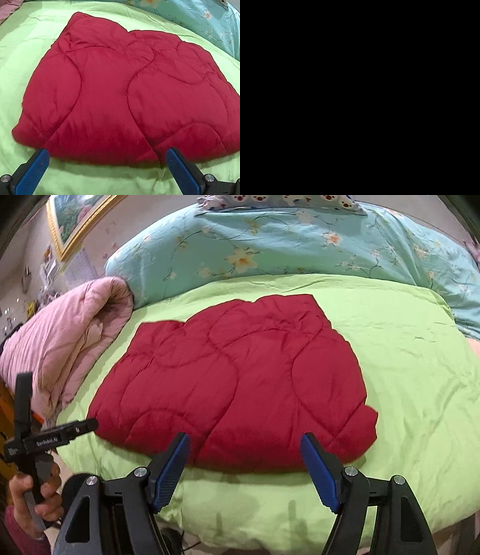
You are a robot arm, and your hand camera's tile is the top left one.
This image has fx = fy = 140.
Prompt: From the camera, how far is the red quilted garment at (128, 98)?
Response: ~0.177 m

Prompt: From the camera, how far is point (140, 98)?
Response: ~0.179 m

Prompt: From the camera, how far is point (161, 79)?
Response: ~0.209 m

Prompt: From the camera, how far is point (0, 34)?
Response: ~0.325 m

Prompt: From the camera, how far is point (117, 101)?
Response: ~0.169 m

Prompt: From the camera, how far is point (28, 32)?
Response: ~0.352 m

